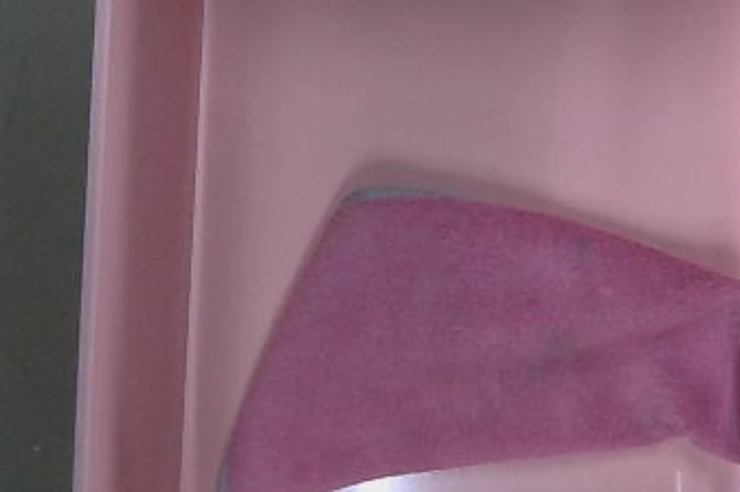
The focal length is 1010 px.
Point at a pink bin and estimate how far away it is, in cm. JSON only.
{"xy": [150, 225], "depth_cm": 33.8}
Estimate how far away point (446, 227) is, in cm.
38.1
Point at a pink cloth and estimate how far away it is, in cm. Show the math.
Pixel: (501, 359)
Edge pixels: (507, 207), (515, 459)
Size in the image = √((515 − 507)² + (459 − 207)²) = 252 px
True size ≈ 9.7 cm
Distance from the camera = focal length × true size ÷ size in the image = 1010 × 9.7 ÷ 252 = 38.9 cm
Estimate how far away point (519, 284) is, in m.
0.382
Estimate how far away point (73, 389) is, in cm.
39.4
